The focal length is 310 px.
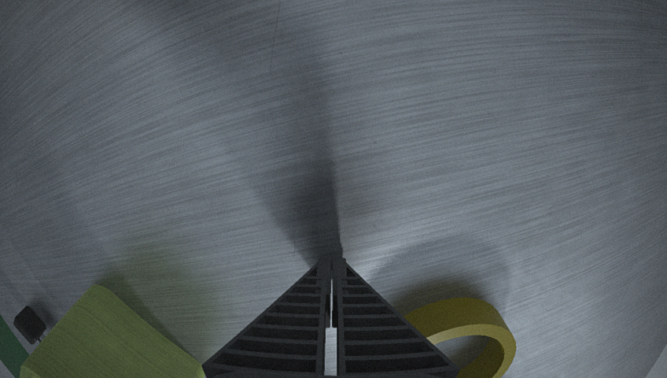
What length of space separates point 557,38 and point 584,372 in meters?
0.338

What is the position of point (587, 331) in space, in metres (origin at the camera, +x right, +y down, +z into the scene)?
(0.228, 0.128, 0.189)

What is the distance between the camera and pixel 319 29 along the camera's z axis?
0.387 ft

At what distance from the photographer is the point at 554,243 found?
0.155 metres

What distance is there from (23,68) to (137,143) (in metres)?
0.113

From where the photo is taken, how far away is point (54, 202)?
0.144 meters

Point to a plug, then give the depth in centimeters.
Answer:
(30,325), 17.1 centimeters

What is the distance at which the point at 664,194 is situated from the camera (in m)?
0.145

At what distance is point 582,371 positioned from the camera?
21.4cm

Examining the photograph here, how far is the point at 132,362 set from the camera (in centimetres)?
14.4

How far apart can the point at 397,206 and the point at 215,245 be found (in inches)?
3.77

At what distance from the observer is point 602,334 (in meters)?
0.194

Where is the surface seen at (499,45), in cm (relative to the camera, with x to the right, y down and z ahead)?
(7.7, -6.7, 11.8)

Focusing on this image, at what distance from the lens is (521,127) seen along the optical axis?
0.132m
